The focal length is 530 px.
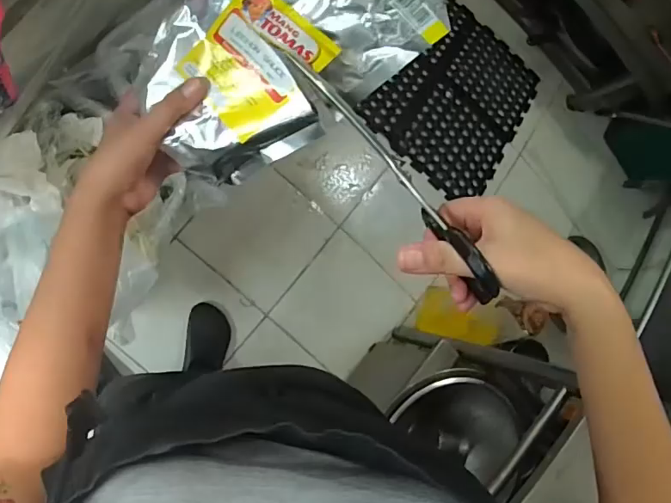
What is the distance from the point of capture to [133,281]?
67.7 cm

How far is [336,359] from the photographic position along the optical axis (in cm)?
134.6

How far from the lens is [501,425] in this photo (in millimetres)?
963

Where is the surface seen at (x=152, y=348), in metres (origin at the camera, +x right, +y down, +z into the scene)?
(-0.436, 0.233, 1.201)

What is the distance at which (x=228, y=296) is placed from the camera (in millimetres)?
1297

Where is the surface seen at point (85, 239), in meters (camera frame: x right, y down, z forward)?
(-0.185, -0.012, 0.366)

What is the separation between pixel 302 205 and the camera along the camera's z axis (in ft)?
4.548

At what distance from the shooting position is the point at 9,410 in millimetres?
307

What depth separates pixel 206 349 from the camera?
4.100 ft

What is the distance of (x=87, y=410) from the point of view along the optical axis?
236 mm

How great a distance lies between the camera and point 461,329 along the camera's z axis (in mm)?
1368
